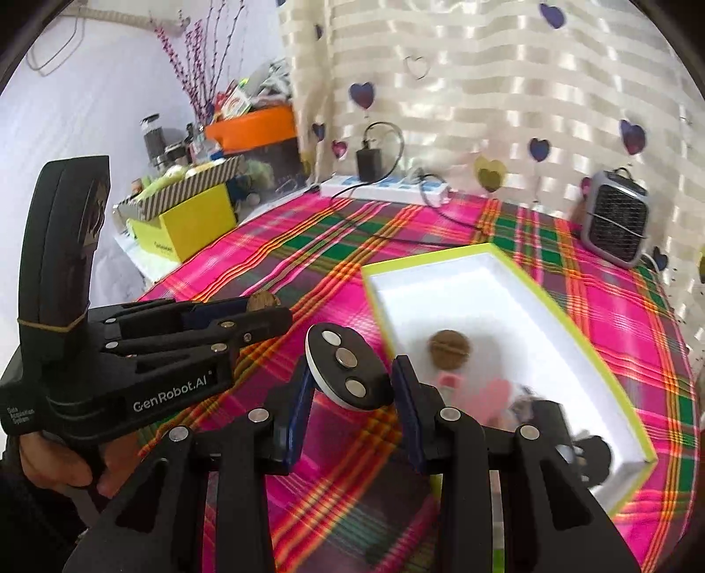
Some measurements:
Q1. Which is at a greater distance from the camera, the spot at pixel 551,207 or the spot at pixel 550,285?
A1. spot at pixel 551,207

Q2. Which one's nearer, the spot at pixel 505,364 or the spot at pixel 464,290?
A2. spot at pixel 505,364

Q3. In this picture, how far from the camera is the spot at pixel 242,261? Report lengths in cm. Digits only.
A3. 37.4

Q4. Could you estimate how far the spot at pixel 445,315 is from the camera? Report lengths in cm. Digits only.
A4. 24.2

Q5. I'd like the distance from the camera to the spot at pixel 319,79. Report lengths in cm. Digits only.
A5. 44.6

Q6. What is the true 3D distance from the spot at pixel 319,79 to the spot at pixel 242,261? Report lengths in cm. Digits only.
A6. 43.1

